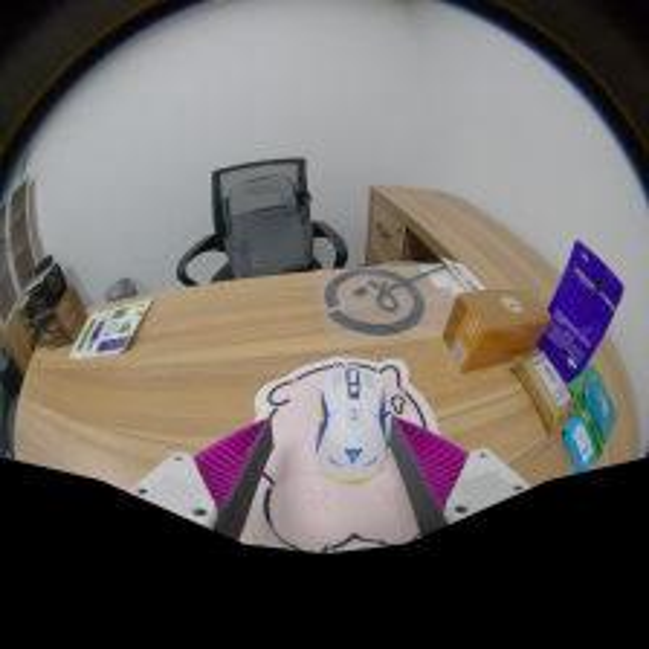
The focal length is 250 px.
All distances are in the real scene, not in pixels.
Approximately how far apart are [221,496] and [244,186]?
1031mm

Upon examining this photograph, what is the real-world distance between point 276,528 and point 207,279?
5.705ft

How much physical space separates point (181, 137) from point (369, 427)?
5.403 feet

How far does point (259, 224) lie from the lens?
88.4 cm

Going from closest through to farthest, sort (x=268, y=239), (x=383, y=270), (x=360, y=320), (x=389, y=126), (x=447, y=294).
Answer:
1. (x=360, y=320)
2. (x=447, y=294)
3. (x=383, y=270)
4. (x=268, y=239)
5. (x=389, y=126)

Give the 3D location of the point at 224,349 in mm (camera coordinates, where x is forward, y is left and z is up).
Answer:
(321, 135, -34)

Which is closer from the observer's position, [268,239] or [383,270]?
[383,270]

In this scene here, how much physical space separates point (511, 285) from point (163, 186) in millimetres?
1742

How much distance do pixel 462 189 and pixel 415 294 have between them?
1050 mm

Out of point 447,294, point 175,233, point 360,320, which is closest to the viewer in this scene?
point 360,320

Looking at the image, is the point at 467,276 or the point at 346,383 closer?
the point at 346,383

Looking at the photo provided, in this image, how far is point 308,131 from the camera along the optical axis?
1108mm

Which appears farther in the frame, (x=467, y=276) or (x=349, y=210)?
(x=349, y=210)

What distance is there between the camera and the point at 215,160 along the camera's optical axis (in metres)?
1.13

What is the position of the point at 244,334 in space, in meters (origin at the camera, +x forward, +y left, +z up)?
(0.341, 0.111, -0.015)

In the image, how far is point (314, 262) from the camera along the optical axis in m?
0.96

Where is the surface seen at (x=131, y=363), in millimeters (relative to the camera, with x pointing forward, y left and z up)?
(296, 292, -60)

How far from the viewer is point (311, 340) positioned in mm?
331

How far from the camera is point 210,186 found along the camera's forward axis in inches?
48.54

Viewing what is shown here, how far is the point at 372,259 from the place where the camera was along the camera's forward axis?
3.856 ft

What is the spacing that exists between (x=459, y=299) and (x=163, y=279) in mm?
1886

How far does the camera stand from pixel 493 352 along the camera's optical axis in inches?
10.42

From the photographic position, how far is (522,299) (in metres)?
0.27
